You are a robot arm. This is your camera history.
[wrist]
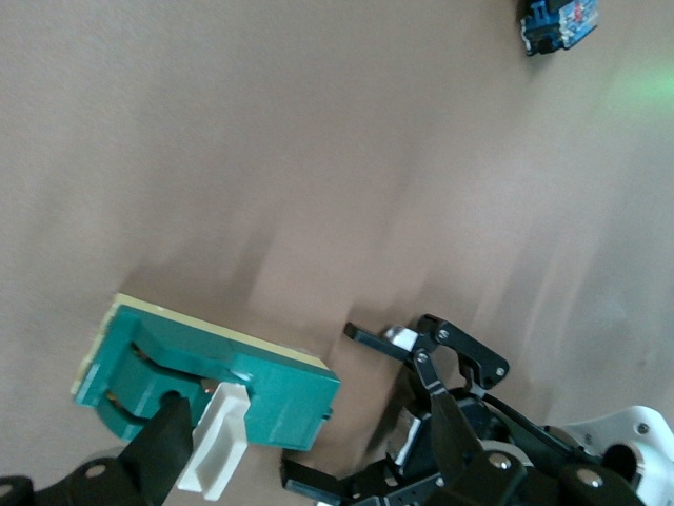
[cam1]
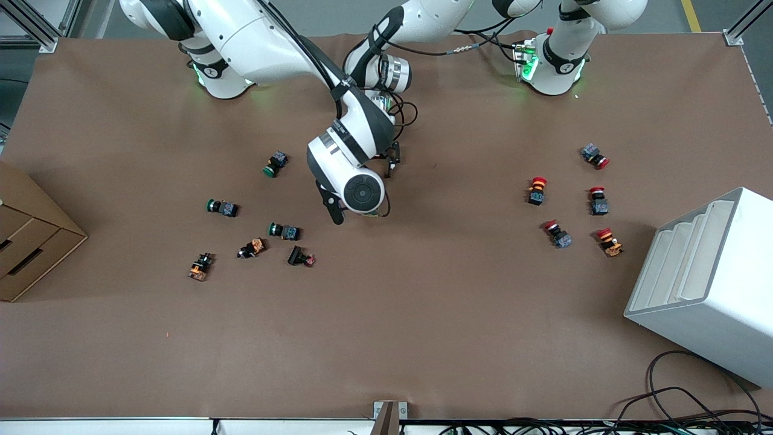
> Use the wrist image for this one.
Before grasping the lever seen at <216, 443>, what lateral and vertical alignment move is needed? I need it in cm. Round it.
4 cm to the left; 1 cm down.
